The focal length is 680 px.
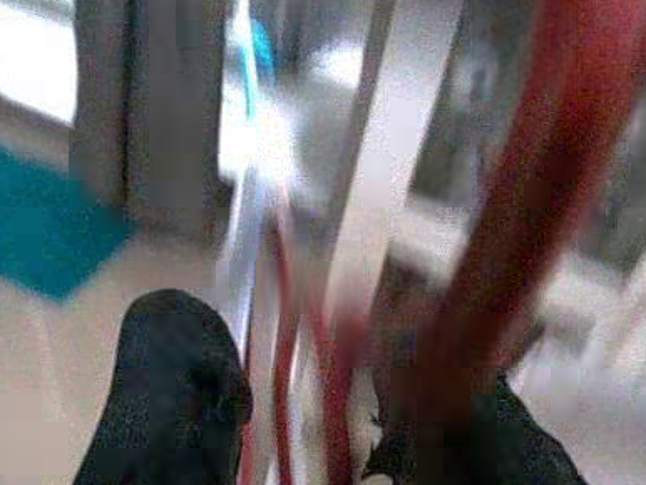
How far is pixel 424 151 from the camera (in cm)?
71.6

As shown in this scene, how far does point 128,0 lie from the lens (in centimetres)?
98.8

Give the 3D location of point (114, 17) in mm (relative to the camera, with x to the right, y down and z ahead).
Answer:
(-312, -336, 1004)

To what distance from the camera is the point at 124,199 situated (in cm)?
121.3

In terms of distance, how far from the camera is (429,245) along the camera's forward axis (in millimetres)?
764

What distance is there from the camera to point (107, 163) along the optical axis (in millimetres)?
1157

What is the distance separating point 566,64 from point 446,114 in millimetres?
597

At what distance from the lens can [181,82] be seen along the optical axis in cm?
104.7

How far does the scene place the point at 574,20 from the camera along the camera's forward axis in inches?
4.59

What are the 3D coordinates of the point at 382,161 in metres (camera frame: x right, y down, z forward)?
(0.061, -0.085, 0.732)

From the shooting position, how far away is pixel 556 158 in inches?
4.85

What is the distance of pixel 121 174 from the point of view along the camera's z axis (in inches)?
46.37

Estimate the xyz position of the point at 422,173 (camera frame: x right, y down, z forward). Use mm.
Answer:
(103, -72, 734)
